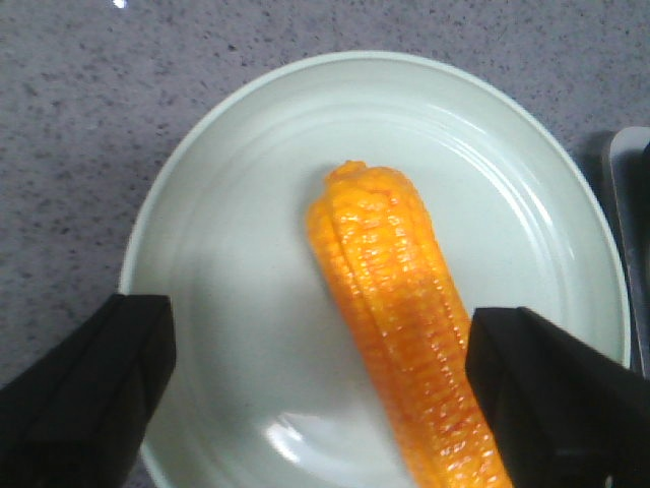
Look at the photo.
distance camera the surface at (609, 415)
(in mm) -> Maybe 72 mm.
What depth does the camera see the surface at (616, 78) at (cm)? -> 27.6 cm, roughly.
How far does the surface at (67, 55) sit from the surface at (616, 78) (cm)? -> approx 27.3 cm
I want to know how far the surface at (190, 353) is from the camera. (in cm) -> That's 17.6 cm.
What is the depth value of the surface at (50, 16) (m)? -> 0.199 m from the camera.
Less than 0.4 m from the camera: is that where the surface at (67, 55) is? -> yes
